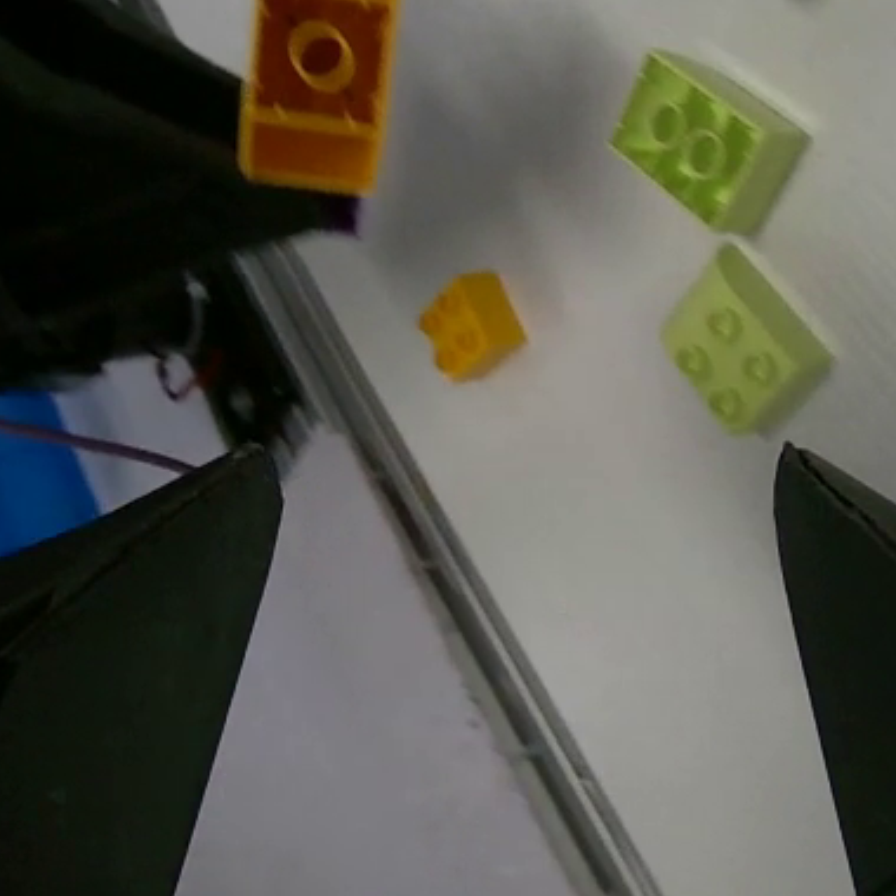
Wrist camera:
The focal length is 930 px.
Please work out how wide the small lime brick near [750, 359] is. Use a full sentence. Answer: To grasp the small lime brick near [750, 359], the gripper must open about 45mm.
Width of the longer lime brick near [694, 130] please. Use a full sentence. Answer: For the longer lime brick near [694, 130], the width is 35mm.
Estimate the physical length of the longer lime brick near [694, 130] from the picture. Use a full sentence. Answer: Based on the photo, the length of the longer lime brick near [694, 130] is estimated at 51mm.
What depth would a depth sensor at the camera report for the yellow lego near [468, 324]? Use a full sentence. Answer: The camera sees the yellow lego near [468, 324] at a depth of 345mm.
